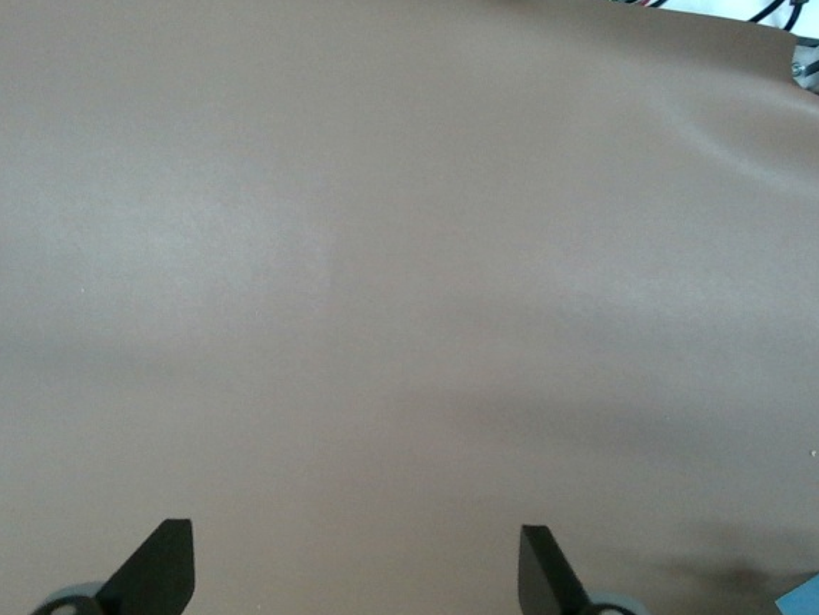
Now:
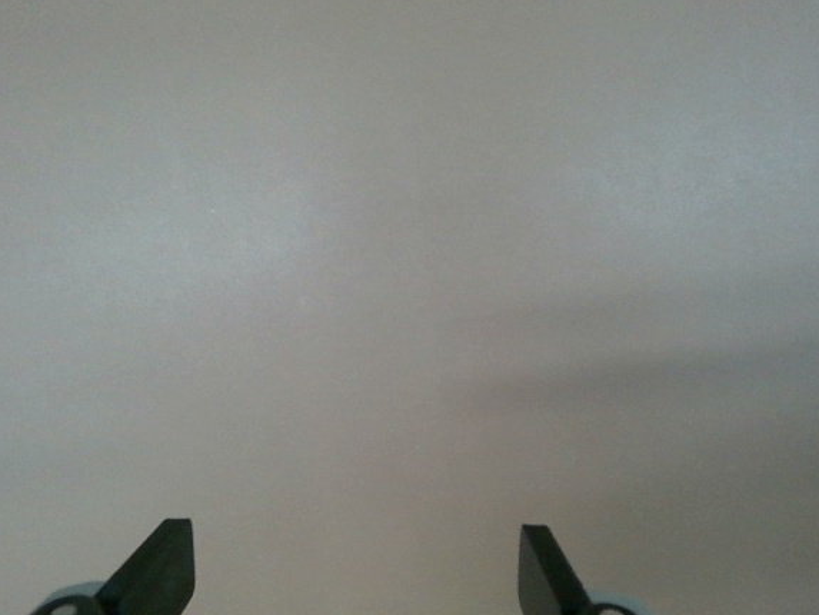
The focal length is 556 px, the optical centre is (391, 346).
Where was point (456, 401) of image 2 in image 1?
[314, 571]
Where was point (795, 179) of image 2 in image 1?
[741, 419]
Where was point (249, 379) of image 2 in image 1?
[81, 491]
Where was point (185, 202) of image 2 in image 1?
[51, 274]
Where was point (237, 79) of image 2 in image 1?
[145, 152]
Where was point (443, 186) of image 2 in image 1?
[354, 332]
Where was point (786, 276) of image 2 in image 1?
[709, 521]
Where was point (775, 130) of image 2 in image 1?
[732, 363]
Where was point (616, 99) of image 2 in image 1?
[570, 285]
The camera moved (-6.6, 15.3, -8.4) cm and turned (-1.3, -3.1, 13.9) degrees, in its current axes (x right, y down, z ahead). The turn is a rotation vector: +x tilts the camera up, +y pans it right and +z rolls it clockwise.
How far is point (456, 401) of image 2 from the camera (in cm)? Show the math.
In image 1: (314, 571)
Lens distortion: small
With the camera's turn undone = (314, 571) rotated by (1.3, 3.1, -13.9) degrees = (399, 564)
Parallax in y = 564 - 401 = 163 px
Pixels from centre = 564 - 346 = 218 px
Depth = (focal length · move down - pixels from centre · move ahead) / parallax = (556 · 15.3 - 218 · (-8.4)) / 163 = (8506.8 - (-1831.2)) / 163 = 10338 / 163 = 63.4 cm
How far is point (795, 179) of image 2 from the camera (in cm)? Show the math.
In image 1: (741, 419)
Lens distortion: small
With the camera's turn undone = (741, 419) rotated by (1.3, 3.1, -13.9) degrees = (790, 316)
Parallax in y = 316 - 179 = 137 px
Pixels from centre = 316 - 346 = -30 px
Depth = (focal length · move down - pixels from centre · move ahead) / parallax = (556 · 15.3 - (-30) · (-8.4)) / 137 = (8506.8 - 252) / 137 = 8254.8 / 137 = 60.3 cm
